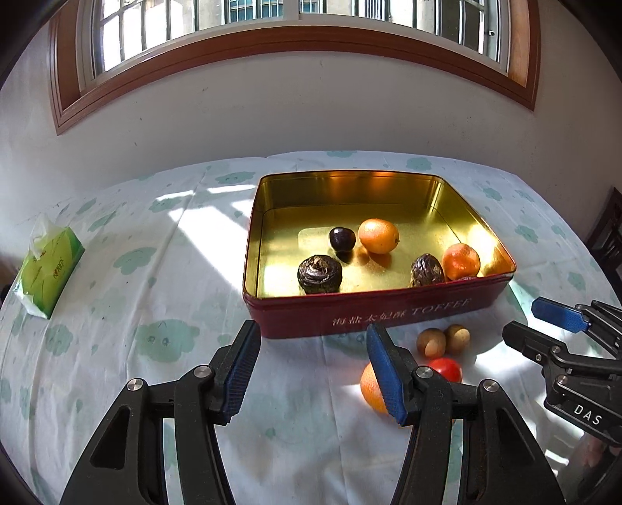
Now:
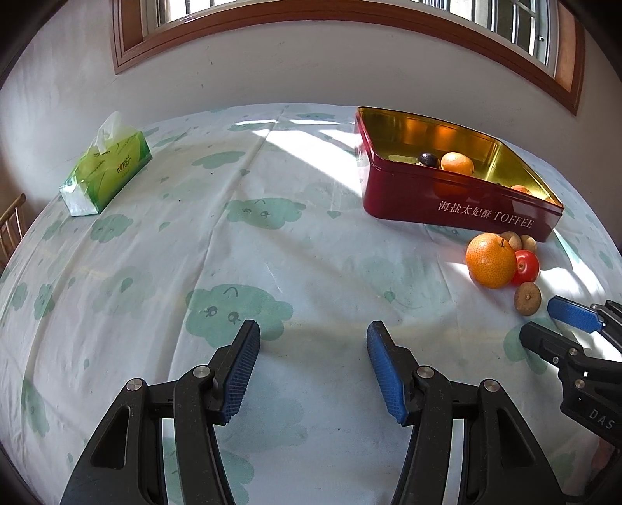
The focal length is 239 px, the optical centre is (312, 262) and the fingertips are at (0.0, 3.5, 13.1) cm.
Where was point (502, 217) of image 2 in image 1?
[423, 310]
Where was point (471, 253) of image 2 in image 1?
[363, 383]
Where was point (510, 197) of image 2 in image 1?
[432, 292]
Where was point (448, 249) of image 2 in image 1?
[344, 370]
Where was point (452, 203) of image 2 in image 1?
[349, 318]
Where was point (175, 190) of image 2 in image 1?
[100, 304]
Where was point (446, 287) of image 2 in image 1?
[333, 420]
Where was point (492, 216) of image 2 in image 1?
[408, 313]
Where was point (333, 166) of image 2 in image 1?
[233, 265]
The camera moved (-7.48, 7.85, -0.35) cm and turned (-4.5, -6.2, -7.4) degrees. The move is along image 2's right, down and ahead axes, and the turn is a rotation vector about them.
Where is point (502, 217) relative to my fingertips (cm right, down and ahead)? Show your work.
Match in image 1: (423, 310)
Lens distortion: too large to triangulate
Depth by eye: about 16.6 cm
Right of the camera: about 17.5 cm
Down from the camera: about -4.1 cm
From the fingertips = (right, down, depth) - fingertips = (17.5, -4.1, 16.6) - (0.0, 3.5, 13.1) = (17.5, -7.6, 3.5) cm
Would the fingertips close on that exact spot? no
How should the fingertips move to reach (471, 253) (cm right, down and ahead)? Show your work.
Match in image 1: (363, 383)
Lens distortion: too large to triangulate
Depth by eye: about 14.2 cm
Right of the camera: about 11.2 cm
Down from the camera: about -0.6 cm
From the fingertips = (right, down, depth) - fingertips = (11.2, -0.6, 14.2) - (0.0, 3.5, 13.1) = (11.2, -4.1, 1.1) cm
Would the fingertips close on that exact spot? no
